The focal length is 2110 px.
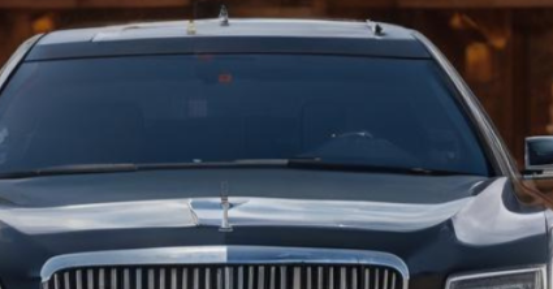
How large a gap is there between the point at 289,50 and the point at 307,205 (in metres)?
1.60

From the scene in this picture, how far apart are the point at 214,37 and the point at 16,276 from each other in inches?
81.8

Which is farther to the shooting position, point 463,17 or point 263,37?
point 463,17

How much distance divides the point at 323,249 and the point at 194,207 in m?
0.47

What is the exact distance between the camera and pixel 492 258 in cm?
609

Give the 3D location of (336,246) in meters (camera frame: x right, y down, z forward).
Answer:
(0.17, 0.28, 5.91)

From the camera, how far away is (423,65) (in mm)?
7764

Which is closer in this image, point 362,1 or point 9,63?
point 9,63

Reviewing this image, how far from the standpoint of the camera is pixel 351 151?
7.43 m

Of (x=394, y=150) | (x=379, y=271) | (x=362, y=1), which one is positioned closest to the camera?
(x=379, y=271)

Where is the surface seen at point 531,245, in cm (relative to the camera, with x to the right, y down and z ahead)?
(74, 29, 620)

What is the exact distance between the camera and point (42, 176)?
23.0 feet

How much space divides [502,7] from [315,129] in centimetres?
1624

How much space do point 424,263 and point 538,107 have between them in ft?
65.1

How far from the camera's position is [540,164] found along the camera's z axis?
24.9 feet

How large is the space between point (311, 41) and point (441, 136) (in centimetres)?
66

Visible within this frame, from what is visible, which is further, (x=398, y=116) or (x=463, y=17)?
(x=463, y=17)

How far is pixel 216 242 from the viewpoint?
588cm

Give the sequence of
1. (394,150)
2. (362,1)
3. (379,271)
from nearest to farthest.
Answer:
(379,271) < (394,150) < (362,1)

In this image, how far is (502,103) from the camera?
2518 centimetres

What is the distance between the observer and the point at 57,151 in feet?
24.3

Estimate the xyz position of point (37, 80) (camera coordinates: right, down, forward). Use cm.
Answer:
(-88, -24, 773)

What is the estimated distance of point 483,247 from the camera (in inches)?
240
